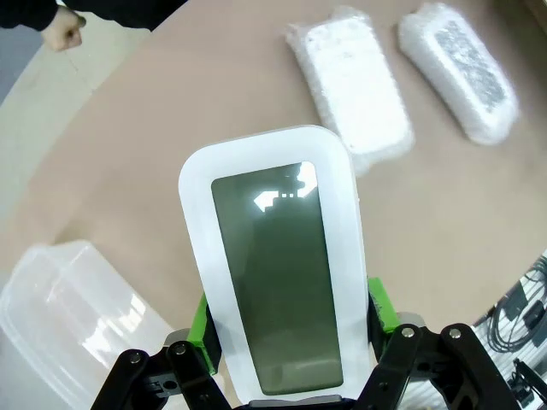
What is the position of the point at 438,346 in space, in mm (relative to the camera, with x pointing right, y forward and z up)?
(60, 93, -50)

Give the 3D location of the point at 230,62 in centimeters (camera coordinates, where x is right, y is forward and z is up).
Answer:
(-4.8, 32.2, 16.5)

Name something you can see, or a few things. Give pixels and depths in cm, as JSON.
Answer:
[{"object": "clock", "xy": [275, 282], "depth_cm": 11.8}]

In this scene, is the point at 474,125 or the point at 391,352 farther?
the point at 474,125

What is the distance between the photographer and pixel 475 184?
33.9cm

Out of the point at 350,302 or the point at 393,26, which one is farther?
the point at 393,26

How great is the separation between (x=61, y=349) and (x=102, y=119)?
14.01 inches

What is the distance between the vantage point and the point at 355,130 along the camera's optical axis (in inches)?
11.12

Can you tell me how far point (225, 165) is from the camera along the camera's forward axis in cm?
11.0

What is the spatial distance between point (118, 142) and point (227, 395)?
392 millimetres

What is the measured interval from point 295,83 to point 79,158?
0.948 feet

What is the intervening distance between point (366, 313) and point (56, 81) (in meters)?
1.628

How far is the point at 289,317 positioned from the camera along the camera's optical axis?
120 mm

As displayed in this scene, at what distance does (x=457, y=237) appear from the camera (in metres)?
0.354

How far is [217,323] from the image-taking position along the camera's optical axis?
0.122 meters

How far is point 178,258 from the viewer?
0.370 metres

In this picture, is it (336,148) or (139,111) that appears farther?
(139,111)

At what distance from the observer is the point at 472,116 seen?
0.284m
